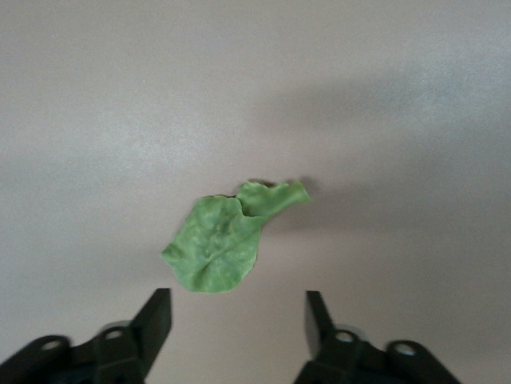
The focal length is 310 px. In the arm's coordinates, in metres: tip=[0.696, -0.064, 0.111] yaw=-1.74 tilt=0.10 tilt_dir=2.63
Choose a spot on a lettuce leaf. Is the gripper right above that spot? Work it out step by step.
Lettuce leaf: pixel (226, 244)
Going straight down, the gripper lands at: (250, 242)
Gap right in the image ≈ -0.021 m
Gap up in the image ≈ -0.002 m
Image right, in the arm's axes = (cos(yaw), sin(yaw)) = (cos(-1.74), sin(-1.74)) = (-0.168, -0.986)
Image up, in the arm's axes = (-sin(yaw), cos(yaw)) = (0.986, -0.168)
Move = gap right × image right + gap up × image up = -0.021 × (-0.168, -0.986) + (-0.002) × (0.986, -0.168) = (0.002, 0.021) m
New position = tip + move = (0.696, -0.064) + (0.002, 0.021) = (0.698, -0.043) m
Length of the move = √(0.002² + 0.021²) = 0.021 m
Lined up (within 0.02 m)? 0.021 ≥ 0.02, so no
